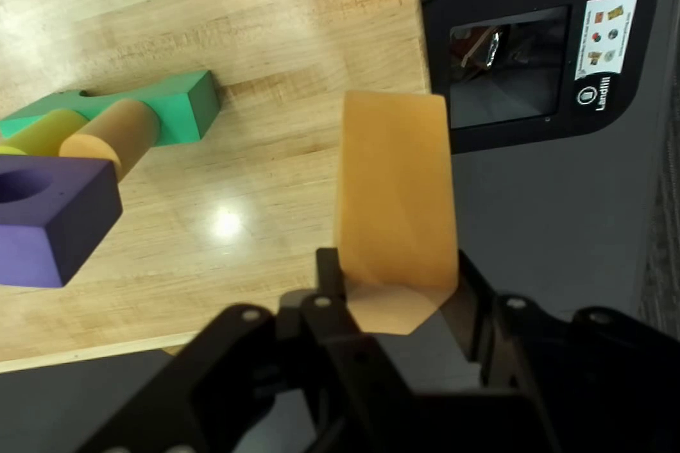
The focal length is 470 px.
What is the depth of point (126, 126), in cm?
30.0
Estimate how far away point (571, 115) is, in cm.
89.6
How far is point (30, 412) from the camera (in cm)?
204.8
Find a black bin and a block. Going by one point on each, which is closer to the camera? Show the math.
Black bin: at (558, 113), depth ~ 89.5 cm
Block: at (397, 183), depth ~ 16.6 cm
Compare the depths: 16.6 < 89.5
Closer to the camera: block
